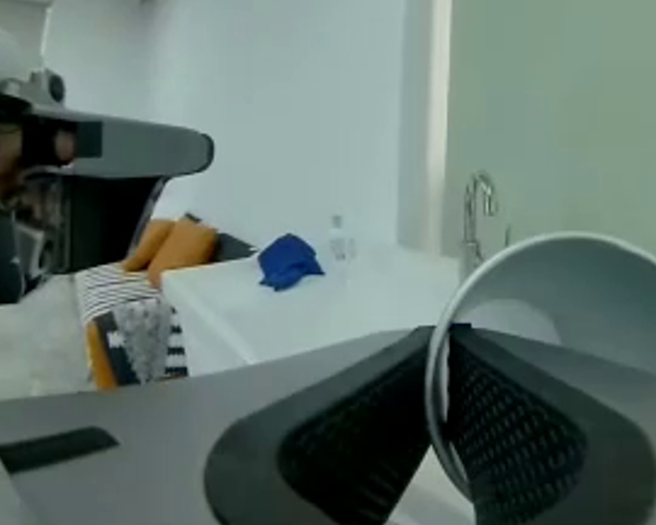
Now determine: the cup at (591,307) or the point at (249,64), which is farther from the camera?
the point at (249,64)
Please give distance of the point at (200,229) from the cup at (591,307). Give it in millimetres.
about 1881 millimetres
what depth is the point at (426,125) at
Give it in millimetres.
about 929 millimetres
Give the 3D distance separating the point at (249,64) and the point at (370,353). Give it in millimetres.
about 1705 millimetres
Please report the distance between the lens and the point at (370,353). Give it in millimetres.
about 97 millimetres
Who is nearer to the camera, the point at (268,324) or the point at (363,71)?
the point at (268,324)
closest to cam between the point at (200,229) and the point at (419,159)?
the point at (419,159)
how far is it the point at (363,71) to the point at (419,159)
Give it in millimetres.
about 307 millimetres
